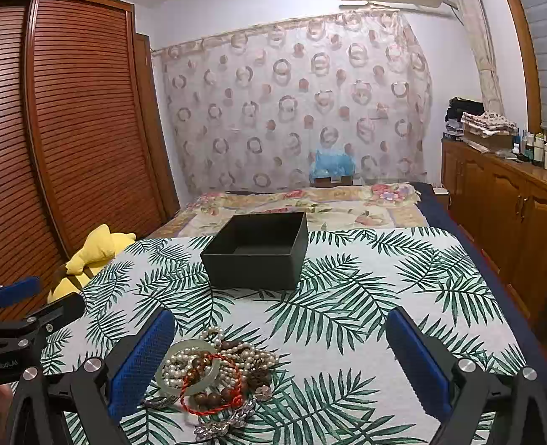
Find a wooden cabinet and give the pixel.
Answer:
(535, 215)

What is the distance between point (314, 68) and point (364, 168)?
37.55 inches

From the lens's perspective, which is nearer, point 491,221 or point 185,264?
point 185,264

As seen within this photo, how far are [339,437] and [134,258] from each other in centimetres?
50.1

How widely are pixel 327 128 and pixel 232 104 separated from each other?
848 millimetres

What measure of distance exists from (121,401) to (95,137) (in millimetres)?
1288

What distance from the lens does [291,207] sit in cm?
139.6

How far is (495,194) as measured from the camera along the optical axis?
1120mm

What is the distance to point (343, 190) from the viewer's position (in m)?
1.463

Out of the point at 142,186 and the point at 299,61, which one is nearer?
the point at 142,186

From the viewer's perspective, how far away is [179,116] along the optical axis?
86.54 inches

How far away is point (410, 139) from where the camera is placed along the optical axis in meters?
1.869

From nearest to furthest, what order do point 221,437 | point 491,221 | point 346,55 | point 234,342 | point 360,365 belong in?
1. point 221,437
2. point 360,365
3. point 234,342
4. point 491,221
5. point 346,55

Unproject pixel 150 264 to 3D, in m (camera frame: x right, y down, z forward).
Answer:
(-0.239, 0.079, 0.459)

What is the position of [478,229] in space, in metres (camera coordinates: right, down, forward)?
(1.384, 0.026, 1.355)

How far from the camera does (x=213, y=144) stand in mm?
2260

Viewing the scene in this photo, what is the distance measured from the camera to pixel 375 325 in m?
0.254

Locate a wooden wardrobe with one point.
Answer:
(51, 135)

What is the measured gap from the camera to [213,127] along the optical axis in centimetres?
218.8
